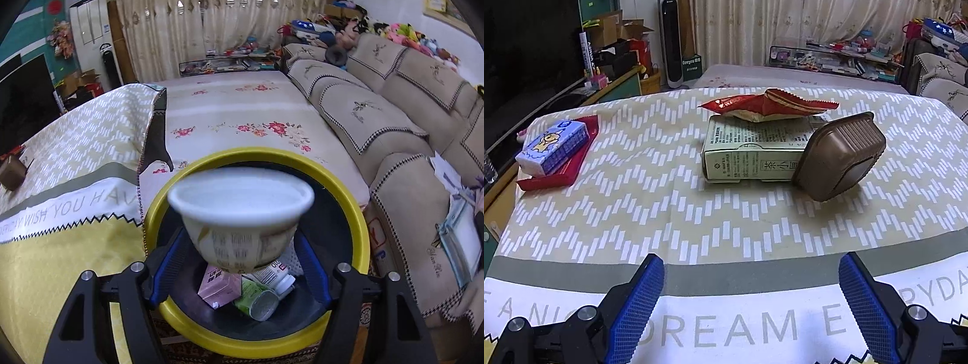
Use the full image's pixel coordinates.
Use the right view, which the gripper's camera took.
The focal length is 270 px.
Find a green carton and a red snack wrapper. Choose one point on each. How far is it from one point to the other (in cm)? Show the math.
Green carton: at (745, 157), depth ≈ 19.7 cm
Red snack wrapper: at (768, 104), depth ≈ 20.0 cm
Offset in the image plane ≈ 4.5 cm
Depth offset = 20.0 - 19.7 = 0.3 cm
Total distance = √(offset in the image plane² + depth offset²) = √(4.5² + 0.3²) = 4.5 cm
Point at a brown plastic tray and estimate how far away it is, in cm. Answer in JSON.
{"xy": [842, 161], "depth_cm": 16.2}
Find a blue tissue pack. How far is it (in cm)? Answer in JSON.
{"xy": [551, 146], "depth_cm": 21.0}
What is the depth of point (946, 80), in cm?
141.8
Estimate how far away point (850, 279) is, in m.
0.100
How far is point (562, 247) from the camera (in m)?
0.162
